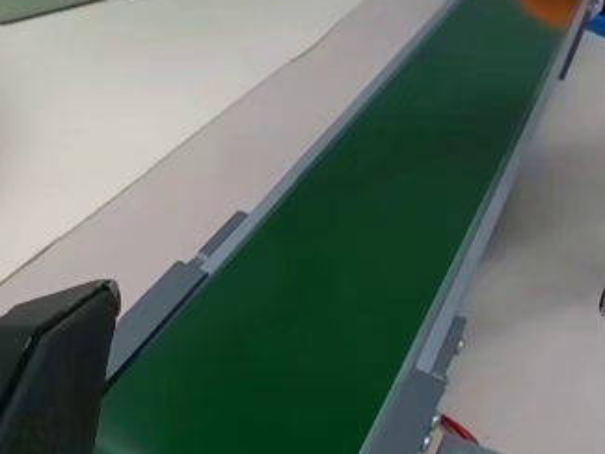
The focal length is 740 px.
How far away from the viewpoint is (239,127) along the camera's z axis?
0.481 metres

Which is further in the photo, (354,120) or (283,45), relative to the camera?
(283,45)

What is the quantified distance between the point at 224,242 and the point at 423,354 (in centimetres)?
8.8

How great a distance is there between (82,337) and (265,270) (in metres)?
0.192

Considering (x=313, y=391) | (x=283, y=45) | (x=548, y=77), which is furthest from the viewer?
(x=283, y=45)

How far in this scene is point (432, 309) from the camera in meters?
0.274

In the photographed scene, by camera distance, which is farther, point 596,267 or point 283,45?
point 283,45

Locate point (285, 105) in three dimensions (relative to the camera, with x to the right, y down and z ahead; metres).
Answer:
(-0.012, -0.084, 0.514)

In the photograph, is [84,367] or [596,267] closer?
[84,367]

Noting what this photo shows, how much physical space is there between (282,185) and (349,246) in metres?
0.049

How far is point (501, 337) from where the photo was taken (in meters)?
0.359

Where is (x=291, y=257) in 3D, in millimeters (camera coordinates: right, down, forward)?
(-4, 12, 285)

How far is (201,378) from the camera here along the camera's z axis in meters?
0.232

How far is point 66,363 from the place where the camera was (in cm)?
8.0

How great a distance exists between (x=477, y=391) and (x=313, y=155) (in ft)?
0.435

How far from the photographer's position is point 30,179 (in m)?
0.403

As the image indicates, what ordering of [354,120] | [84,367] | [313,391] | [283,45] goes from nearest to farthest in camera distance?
1. [84,367]
2. [313,391]
3. [354,120]
4. [283,45]

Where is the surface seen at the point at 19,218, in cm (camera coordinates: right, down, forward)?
(-14.5, -0.4, 37.6)

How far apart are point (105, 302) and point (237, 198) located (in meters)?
0.325

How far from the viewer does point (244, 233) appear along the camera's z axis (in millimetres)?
293

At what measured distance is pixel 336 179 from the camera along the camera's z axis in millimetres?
334

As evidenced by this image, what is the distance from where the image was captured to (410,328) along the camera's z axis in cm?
26.5

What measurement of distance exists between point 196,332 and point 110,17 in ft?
1.323
